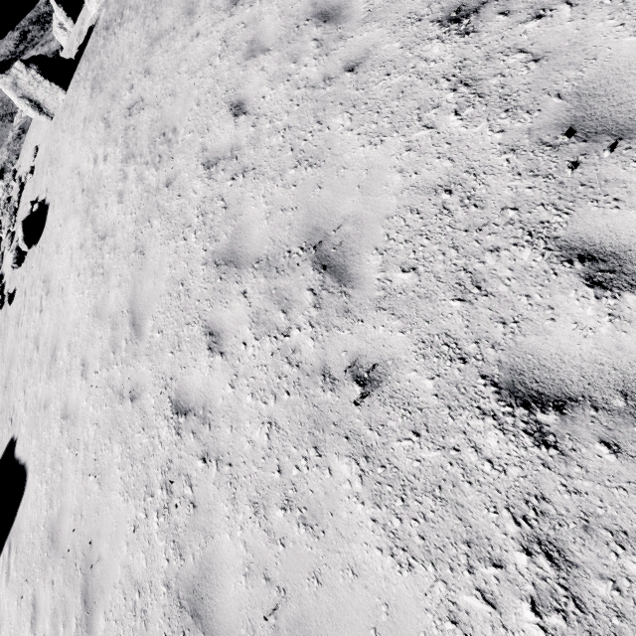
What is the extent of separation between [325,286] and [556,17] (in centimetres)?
334

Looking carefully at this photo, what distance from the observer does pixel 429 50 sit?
145 inches

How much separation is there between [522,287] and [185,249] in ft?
16.2

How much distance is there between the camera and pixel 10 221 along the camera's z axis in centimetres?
1712

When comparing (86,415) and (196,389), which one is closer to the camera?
(196,389)

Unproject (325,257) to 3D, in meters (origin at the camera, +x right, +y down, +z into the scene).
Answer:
(0.09, -0.70, 3.72)

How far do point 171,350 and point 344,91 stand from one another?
4451 mm

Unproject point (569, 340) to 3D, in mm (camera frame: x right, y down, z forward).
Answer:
(1838, 163, 2320)

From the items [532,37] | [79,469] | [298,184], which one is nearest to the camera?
[532,37]

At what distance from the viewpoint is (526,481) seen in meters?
2.25

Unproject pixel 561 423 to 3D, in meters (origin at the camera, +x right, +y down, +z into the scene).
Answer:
(1.71, 0.74, 2.22)

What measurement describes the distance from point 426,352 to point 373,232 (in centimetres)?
144

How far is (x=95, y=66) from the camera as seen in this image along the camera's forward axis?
43.4 ft

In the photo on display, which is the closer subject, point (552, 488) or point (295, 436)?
point (552, 488)

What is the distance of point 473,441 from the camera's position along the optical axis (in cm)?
247

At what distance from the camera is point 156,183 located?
678 centimetres

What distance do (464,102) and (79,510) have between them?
318 inches

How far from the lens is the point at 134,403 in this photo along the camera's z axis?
16.9 feet

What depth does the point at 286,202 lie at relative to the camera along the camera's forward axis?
14.2ft

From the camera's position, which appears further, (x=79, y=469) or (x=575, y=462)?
(x=79, y=469)

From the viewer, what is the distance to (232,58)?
625cm

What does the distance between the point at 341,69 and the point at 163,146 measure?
460cm

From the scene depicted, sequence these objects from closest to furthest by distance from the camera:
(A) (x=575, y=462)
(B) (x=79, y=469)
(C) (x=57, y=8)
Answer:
(A) (x=575, y=462) < (B) (x=79, y=469) < (C) (x=57, y=8)
